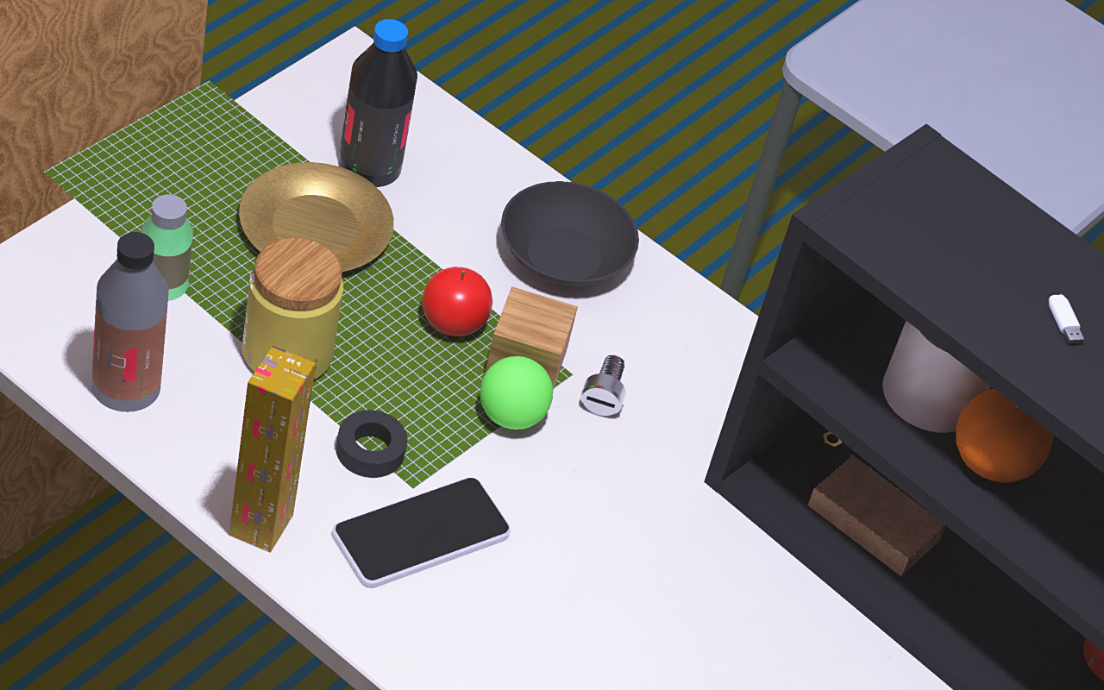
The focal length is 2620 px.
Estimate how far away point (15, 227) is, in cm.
275.1
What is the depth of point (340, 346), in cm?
233.2
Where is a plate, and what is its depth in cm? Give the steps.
Position in the image: (318, 211)
Edges: (243, 195), (393, 231)
Apparent size = sqrt((393 - 243)^2 + (231 - 195)^2) = 154 px
Actual size: about 14.3 cm
Depth = focal length * actual size / apparent size = 2620 * 14.3 / 154 = 243.3 cm
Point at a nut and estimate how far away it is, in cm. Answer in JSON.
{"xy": [828, 444], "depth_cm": 231.7}
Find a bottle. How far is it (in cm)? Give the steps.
Position in the image: (379, 107)
Edges: (348, 97), (412, 107)
Apparent size = sqrt((412 - 348)^2 + (107 - 97)^2) = 65 px
Actual size: about 5.9 cm
Depth = focal length * actual size / apparent size = 2620 * 5.9 / 65 = 237.8 cm
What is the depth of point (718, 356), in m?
2.40
